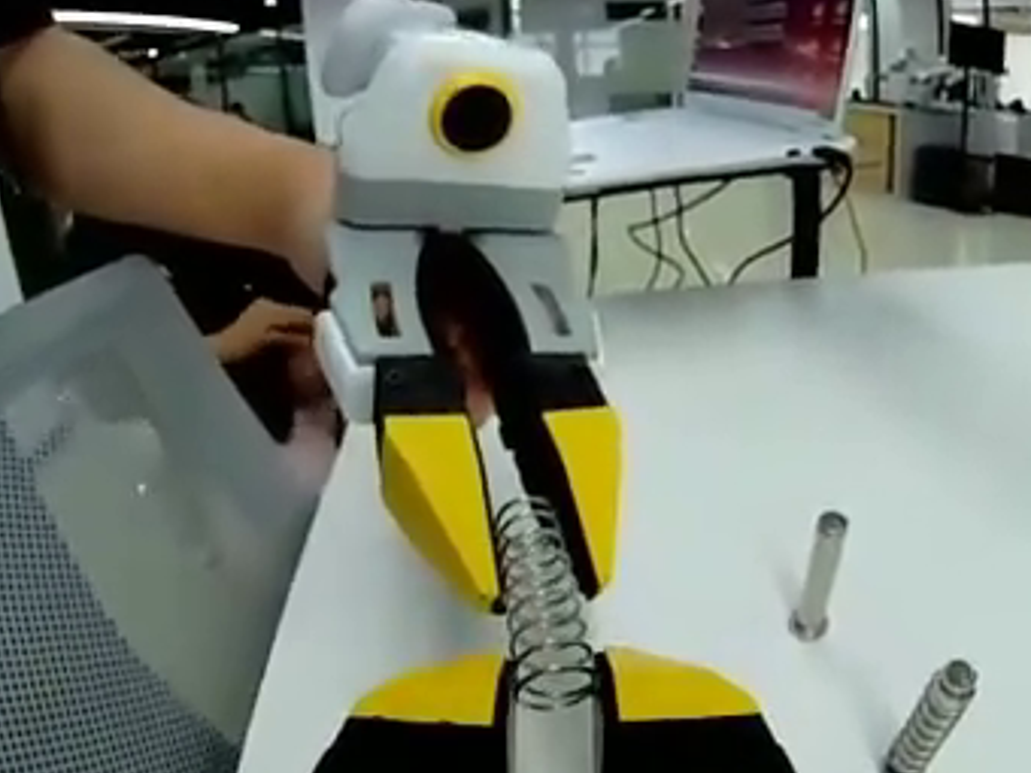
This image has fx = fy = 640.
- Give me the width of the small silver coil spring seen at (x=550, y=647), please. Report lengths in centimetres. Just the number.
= 1.7
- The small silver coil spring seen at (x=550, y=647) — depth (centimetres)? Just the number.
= 11.8
